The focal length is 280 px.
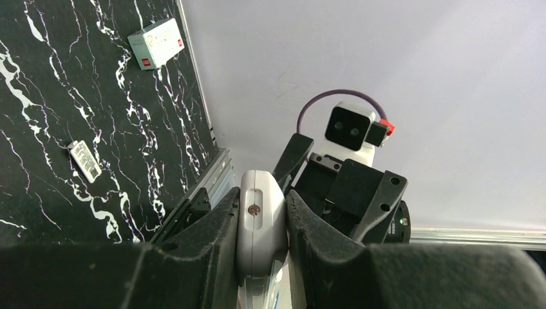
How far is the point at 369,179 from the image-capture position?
263 millimetres

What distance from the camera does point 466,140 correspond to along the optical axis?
671 millimetres

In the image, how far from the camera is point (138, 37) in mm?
437

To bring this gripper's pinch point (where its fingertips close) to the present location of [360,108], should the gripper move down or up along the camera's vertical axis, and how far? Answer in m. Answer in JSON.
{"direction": "up", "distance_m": 0.068}

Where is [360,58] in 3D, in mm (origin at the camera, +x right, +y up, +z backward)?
(210, 224, -627)

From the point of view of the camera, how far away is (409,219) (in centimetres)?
31.4

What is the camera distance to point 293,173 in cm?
25.5

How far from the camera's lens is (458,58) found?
581 mm

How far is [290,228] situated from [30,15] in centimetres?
37.5

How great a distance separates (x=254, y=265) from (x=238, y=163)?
2.488ft

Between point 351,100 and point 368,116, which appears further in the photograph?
point 351,100

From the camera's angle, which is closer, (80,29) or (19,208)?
(19,208)

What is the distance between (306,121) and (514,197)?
58.1cm

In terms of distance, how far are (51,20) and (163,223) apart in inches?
13.81

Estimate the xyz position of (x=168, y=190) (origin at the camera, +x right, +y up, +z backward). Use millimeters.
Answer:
(-193, -64, -538)

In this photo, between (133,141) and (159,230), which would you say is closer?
(133,141)

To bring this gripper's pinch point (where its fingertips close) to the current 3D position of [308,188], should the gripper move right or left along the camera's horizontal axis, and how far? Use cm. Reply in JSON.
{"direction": "right", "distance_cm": 4.3}

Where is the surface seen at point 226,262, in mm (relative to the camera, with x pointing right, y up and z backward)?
(-12, -32, -83)

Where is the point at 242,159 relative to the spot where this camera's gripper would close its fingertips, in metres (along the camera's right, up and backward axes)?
(-0.075, 0.009, -0.698)

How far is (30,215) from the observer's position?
0.292m

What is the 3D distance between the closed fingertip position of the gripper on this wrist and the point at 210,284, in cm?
8.9

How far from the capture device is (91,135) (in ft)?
1.218

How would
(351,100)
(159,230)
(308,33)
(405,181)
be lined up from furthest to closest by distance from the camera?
(351,100), (308,33), (159,230), (405,181)

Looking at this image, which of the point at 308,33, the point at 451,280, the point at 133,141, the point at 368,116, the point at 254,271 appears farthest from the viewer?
the point at 308,33

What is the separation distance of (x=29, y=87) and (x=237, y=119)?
0.512 m

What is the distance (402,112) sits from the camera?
26.37 inches

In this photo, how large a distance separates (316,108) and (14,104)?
578 mm
